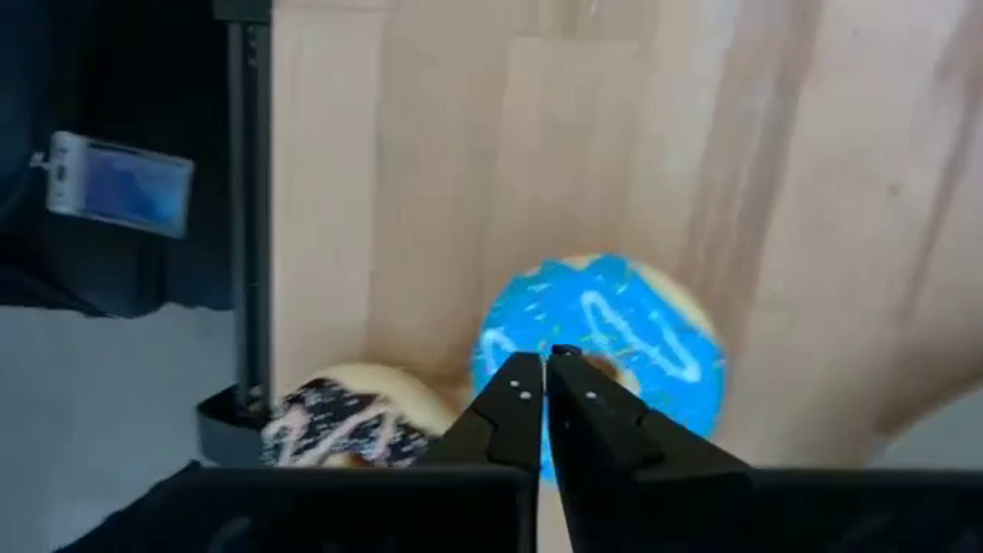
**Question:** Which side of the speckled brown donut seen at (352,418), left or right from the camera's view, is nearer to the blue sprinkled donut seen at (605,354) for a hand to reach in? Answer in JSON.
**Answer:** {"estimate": "right"}

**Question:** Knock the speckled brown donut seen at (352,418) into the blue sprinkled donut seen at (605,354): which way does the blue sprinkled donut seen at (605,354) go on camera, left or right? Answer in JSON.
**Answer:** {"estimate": "right"}

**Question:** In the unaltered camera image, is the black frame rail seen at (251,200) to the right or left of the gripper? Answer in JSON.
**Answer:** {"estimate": "left"}

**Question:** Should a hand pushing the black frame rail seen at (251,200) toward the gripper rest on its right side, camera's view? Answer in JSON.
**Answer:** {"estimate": "no"}

